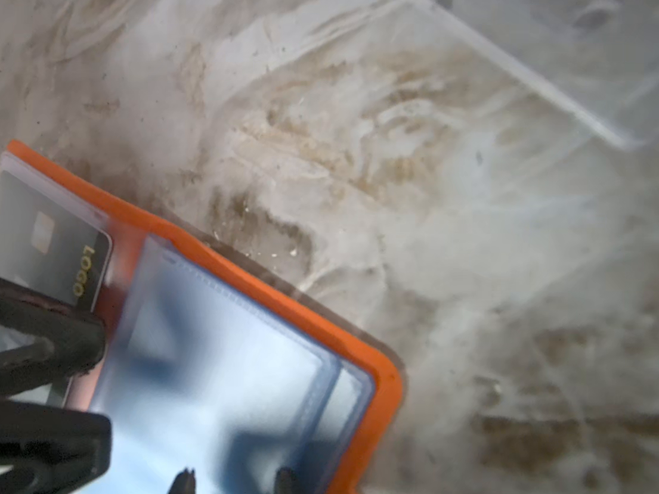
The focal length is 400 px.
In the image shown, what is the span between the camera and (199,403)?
0.327 feet

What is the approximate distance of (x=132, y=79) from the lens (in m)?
0.121

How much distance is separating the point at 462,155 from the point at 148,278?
0.082 m

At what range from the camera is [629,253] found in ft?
0.268

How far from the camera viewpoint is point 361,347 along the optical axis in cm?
9.3

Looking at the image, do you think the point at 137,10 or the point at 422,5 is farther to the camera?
the point at 137,10

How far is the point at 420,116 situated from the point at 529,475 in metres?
0.069

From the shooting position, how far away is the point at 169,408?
4.02 inches

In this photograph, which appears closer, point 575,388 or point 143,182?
point 575,388

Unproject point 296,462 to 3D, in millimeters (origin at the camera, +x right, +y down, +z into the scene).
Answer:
(-8, 47, 92)

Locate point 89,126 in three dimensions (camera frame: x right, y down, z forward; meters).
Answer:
(-0.084, -0.040, 0.127)

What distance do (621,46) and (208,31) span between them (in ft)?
0.300

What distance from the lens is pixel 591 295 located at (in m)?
0.083

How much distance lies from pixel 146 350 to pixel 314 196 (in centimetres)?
6.1

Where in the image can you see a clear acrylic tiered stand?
(588, 33)

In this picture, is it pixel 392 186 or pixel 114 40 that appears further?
pixel 114 40

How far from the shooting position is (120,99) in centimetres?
12.3

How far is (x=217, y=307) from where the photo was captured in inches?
3.92
